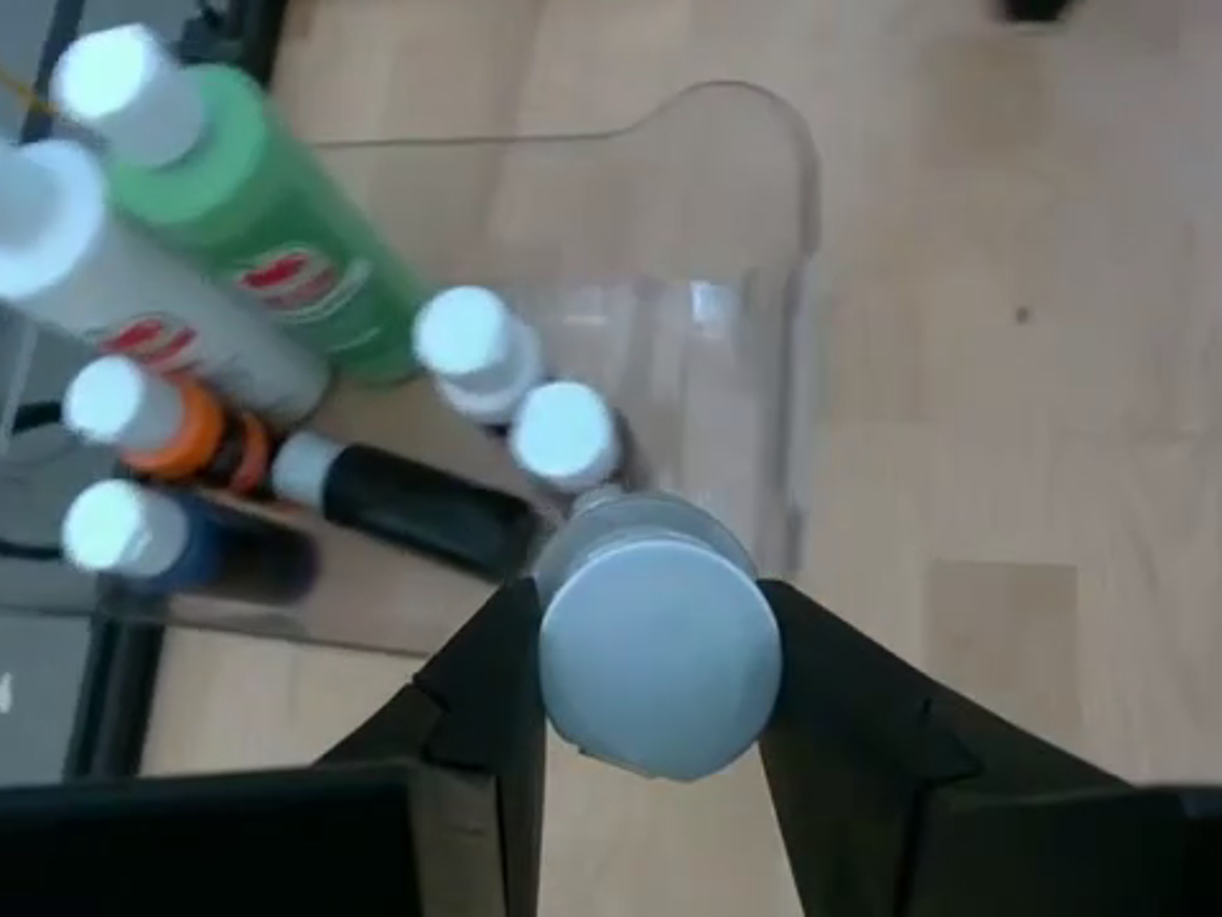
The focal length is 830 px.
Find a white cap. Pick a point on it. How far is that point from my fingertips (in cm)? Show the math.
Where the fingertips would meet: at (651, 611), depth ≈ 11.0 cm
White cap: at (660, 635), depth ≈ 8.3 cm
Ahead = object depth - fingertip depth = 8.3 - 11.0 = -2.7 cm
Right of the fingertips ≈ -0.1 cm
Down from the fingertips ≈ -0.2 cm
Total distance = √(ahead² + right² + down²) = √((-2.7)² + (-0.1)² + (-0.2)²) = 2.7 cm
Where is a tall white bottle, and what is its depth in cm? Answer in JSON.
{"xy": [87, 255], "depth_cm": 20.8}
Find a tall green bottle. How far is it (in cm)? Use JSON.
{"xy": [276, 243], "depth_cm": 22.5}
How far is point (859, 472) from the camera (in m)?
0.291
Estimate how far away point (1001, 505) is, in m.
0.279
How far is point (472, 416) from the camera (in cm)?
23.2
